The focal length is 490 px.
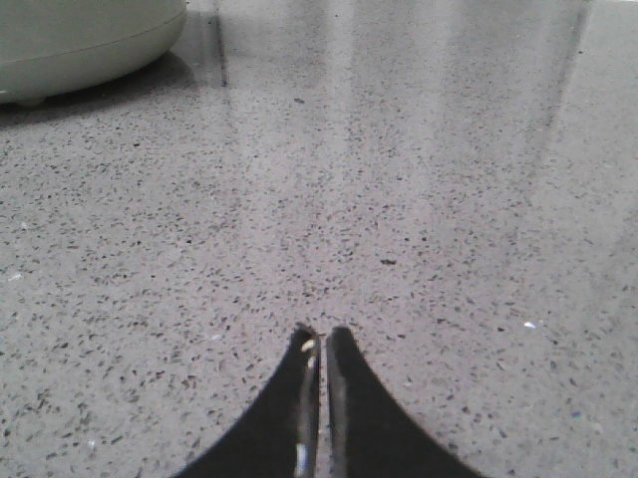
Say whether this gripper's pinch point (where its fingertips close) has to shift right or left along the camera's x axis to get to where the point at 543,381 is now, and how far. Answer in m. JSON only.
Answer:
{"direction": "right", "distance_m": 0.068}

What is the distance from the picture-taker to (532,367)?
0.158 m

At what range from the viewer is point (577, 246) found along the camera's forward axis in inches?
8.18

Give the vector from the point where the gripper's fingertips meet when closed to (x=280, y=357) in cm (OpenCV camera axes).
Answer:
(-1.5, 1.1, 4.4)

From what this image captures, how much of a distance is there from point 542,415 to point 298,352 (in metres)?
0.088

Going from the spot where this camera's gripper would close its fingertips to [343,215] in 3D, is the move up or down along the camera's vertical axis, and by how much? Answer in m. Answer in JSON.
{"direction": "up", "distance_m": 0.038}

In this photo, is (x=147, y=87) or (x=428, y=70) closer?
(x=147, y=87)

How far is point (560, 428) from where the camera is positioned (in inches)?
5.59

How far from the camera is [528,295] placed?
0.184 m

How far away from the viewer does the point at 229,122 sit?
300 millimetres

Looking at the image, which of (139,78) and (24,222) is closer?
(24,222)

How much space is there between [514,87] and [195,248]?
0.262 metres

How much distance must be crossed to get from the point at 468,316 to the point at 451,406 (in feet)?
0.127

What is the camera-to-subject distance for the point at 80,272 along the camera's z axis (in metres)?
0.193

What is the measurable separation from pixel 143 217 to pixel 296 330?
0.101m

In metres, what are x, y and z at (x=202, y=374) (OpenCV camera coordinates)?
(-0.038, 0.046, 0.155)

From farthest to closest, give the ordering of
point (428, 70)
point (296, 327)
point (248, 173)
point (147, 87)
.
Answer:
point (428, 70) > point (147, 87) > point (248, 173) > point (296, 327)

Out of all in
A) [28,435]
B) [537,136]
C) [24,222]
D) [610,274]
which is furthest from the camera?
[537,136]

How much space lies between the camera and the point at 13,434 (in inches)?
5.49

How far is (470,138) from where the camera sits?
0.937 ft

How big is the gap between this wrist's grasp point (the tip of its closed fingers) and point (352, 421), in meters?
0.041

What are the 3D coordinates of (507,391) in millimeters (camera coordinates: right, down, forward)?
(57, 50, 151)

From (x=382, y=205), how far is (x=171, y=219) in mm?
97

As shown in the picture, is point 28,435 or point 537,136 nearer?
point 28,435

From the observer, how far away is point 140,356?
0.161m

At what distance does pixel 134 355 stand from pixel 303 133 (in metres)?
0.169

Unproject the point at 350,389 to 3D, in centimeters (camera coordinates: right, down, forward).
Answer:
(0.5, 2.8, 8.6)
